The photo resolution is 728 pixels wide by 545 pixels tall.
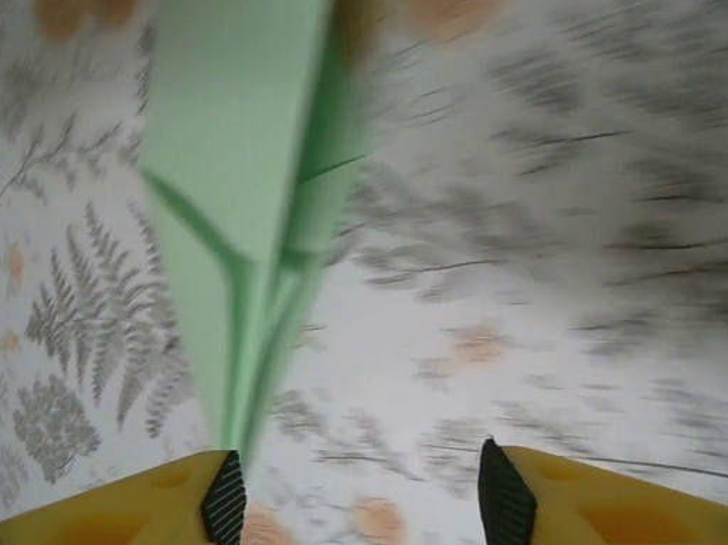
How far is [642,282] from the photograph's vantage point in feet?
0.434

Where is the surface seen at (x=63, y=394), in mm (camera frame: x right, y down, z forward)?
(-147, 60, 268)

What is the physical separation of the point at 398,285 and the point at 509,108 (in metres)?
0.059

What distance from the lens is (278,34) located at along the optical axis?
0.179 meters

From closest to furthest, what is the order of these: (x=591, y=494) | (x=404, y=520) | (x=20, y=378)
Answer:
(x=591, y=494), (x=404, y=520), (x=20, y=378)

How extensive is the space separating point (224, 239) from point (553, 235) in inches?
4.51

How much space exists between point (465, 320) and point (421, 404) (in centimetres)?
3.0

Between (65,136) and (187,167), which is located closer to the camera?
(187,167)

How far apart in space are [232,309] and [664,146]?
14.4 centimetres

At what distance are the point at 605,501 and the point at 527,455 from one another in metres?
0.015

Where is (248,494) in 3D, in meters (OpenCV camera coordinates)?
(-0.043, 0.083, 0.207)

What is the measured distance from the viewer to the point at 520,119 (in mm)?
143

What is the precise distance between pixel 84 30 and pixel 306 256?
150mm

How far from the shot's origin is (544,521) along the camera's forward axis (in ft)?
0.230

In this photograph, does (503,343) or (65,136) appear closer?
(503,343)

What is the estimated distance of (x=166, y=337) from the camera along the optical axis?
0.223 metres

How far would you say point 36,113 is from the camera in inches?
10.11

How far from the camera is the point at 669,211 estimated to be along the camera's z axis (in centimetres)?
12.8

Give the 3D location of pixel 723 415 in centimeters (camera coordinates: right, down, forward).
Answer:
(8.2, 3.3, 12.6)

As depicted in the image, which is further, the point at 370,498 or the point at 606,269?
the point at 370,498

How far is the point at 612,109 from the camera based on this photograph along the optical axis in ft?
0.432

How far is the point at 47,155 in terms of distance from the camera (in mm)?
255

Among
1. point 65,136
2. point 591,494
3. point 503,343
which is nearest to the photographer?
point 591,494
